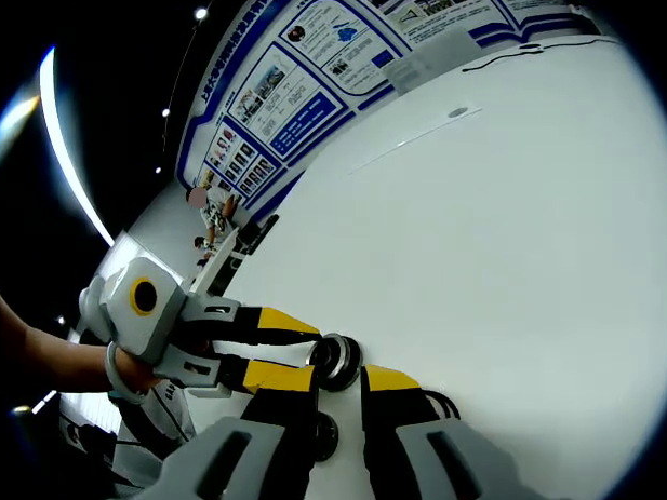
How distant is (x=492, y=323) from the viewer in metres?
0.098

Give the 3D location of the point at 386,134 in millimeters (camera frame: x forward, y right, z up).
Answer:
(487, 124, 277)

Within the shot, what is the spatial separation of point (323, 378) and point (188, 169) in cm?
438.4

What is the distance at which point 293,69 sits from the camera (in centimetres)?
166.3

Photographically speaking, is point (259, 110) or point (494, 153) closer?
point (494, 153)

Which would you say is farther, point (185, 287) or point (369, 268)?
point (185, 287)

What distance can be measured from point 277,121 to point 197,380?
2.652 m

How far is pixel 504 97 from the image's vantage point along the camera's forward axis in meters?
0.223

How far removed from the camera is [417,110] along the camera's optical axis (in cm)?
46.1

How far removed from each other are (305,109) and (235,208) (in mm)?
1267

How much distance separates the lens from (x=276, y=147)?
2.521 metres

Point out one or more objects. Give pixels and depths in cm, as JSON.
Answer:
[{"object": "held wheel", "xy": [333, 359], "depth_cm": 14.0}]

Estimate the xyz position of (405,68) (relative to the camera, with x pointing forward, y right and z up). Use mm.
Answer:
(667, 281, 731)

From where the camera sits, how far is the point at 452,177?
206mm

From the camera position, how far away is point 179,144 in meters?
2.877

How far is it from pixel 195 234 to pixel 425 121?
4.370 m

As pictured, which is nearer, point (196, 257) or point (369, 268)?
point (369, 268)

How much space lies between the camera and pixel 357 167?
1.496 feet
